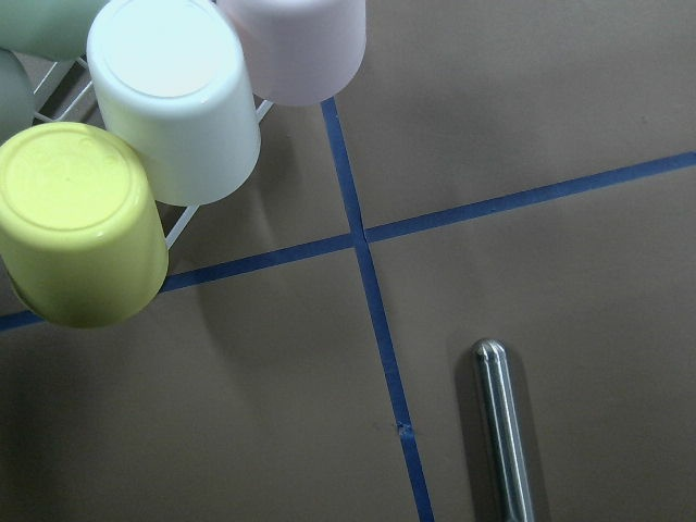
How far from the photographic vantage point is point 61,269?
19.7cm

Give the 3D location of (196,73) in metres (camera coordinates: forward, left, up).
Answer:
(0.191, 0.057, 0.072)

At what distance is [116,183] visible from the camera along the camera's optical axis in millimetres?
199

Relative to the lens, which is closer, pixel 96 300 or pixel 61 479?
pixel 96 300

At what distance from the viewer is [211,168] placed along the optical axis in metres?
0.23

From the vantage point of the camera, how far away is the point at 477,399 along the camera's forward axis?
1.115 feet

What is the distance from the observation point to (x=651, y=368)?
340 millimetres

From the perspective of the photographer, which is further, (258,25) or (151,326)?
(151,326)

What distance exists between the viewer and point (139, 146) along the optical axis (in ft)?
0.68

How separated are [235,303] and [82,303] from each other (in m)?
0.13

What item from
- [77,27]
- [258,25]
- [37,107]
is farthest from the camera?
[37,107]

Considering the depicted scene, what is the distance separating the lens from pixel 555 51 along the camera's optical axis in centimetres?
33.8

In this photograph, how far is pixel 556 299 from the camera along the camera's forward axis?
1.116 ft

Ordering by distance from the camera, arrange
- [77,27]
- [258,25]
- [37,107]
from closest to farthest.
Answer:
1. [258,25]
2. [77,27]
3. [37,107]

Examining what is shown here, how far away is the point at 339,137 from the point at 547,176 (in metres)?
0.14

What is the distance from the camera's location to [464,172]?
0.34 meters

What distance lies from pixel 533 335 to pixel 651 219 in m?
0.11

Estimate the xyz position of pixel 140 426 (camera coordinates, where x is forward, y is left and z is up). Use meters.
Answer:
(0.344, 0.141, -0.111)

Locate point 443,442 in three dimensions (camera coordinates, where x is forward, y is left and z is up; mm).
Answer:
(342, -64, -120)

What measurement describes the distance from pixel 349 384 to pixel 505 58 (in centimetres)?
24.3

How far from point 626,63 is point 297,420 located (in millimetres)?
327

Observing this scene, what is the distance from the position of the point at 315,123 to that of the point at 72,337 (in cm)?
22.0
